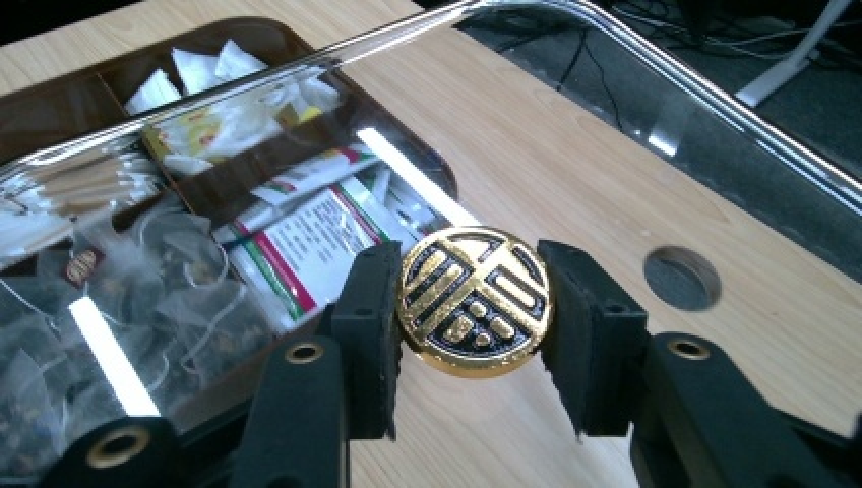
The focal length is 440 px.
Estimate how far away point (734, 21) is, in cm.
168.9
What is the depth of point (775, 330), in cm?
27.1
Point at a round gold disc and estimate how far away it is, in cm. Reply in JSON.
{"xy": [474, 310], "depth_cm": 9.0}
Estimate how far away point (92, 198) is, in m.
0.245
